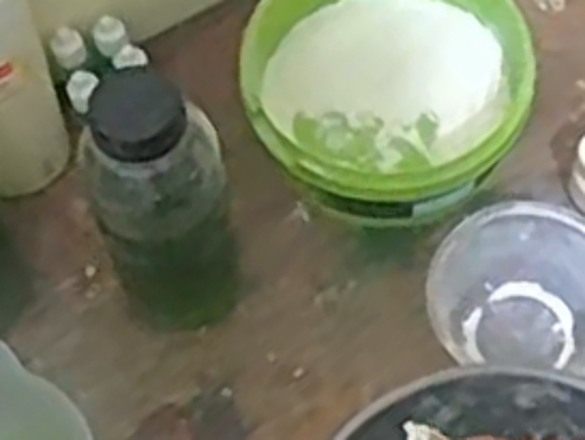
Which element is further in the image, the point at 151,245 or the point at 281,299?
the point at 281,299

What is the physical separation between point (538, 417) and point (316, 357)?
0.146 m

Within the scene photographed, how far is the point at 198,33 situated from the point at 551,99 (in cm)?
21.5

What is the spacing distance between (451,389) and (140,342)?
0.196m

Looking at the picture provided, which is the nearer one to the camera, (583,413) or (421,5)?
(583,413)

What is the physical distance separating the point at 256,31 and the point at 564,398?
272 millimetres

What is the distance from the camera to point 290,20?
0.762m

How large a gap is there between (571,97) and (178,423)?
0.967ft

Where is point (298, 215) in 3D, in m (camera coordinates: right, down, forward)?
(0.004, -0.002, 0.763)

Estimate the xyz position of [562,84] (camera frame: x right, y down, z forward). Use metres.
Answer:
(0.160, -0.080, 0.796)

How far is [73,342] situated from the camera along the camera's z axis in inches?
28.98

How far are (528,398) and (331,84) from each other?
26.8 centimetres

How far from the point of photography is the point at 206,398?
72.7cm

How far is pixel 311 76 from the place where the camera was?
2.703 ft

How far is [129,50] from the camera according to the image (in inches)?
30.29

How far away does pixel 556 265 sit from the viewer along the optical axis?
0.731 metres

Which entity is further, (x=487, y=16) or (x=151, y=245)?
(x=487, y=16)

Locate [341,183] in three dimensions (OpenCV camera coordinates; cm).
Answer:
(2.6, -1.9, 72.2)

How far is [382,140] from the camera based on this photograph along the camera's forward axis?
2.553ft

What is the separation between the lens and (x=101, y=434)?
709 millimetres

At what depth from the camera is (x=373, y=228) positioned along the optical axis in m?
0.758
